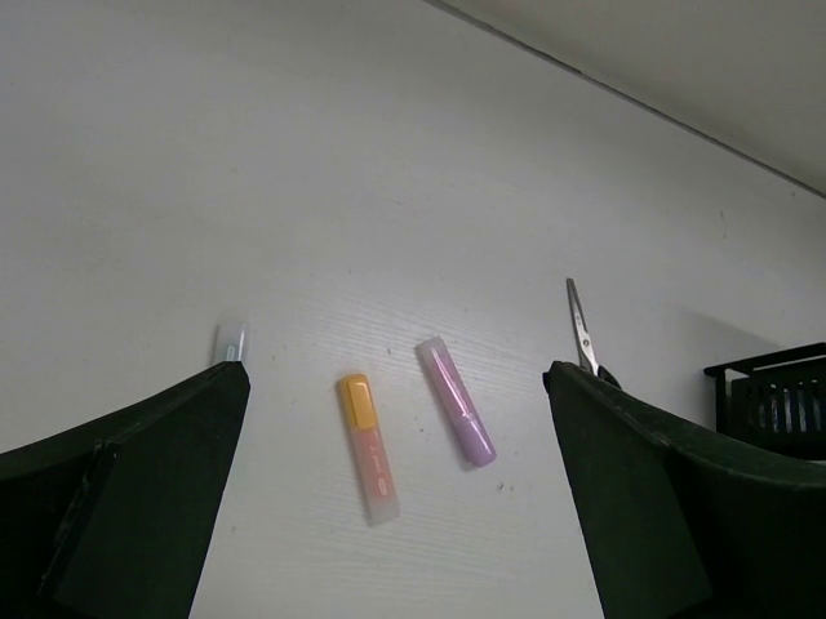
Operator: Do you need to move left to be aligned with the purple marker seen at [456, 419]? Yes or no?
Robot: no
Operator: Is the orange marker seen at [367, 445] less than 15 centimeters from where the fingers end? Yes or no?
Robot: no
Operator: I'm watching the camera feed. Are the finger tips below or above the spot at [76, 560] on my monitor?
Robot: above
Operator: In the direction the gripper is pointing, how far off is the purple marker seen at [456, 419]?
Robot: 12.3 centimeters
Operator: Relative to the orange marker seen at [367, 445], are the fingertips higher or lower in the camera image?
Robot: higher
